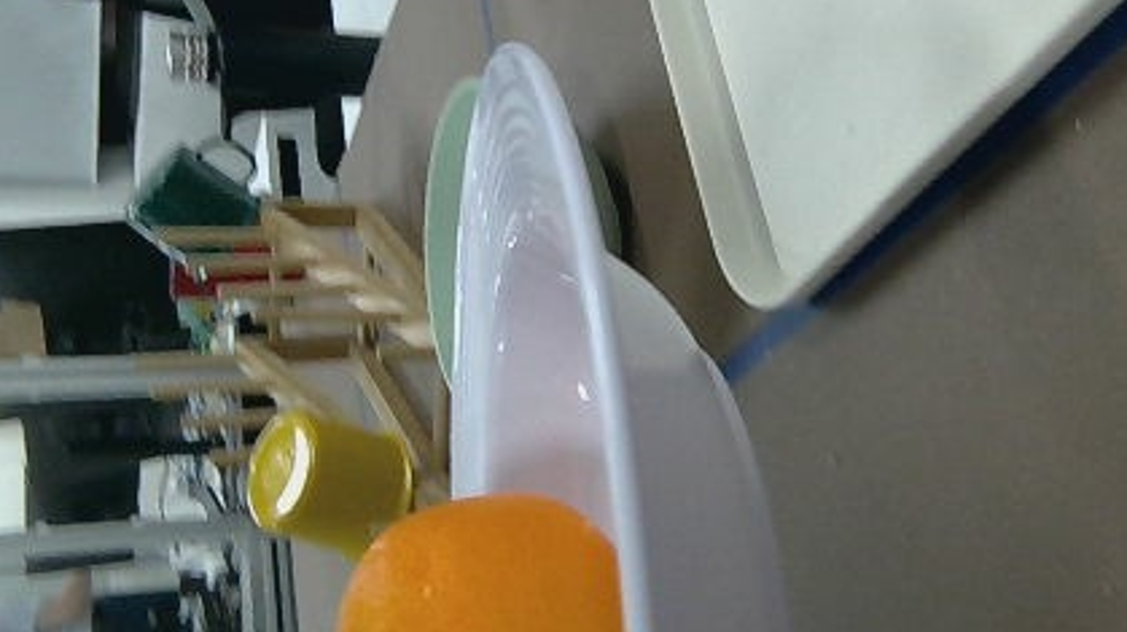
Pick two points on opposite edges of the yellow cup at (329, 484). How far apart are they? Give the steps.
True span ≈ 6.8 cm
Edge pixels: (312, 542), (348, 424)
Span in pixels = √((348 − 312)² + (542 − 424)²) = 123 px
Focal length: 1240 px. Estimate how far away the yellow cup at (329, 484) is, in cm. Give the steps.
Distance = focal length × true span / span in pixels = 1240 × 6.8 / 123 = 68.6 cm
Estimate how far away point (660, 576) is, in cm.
15.2
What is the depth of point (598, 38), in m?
0.532
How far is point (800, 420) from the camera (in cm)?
38.5
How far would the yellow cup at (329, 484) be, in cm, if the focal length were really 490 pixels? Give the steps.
Distance = focal length × true span / span in pixels = 490 × 6.8 / 123 = 27.1 cm
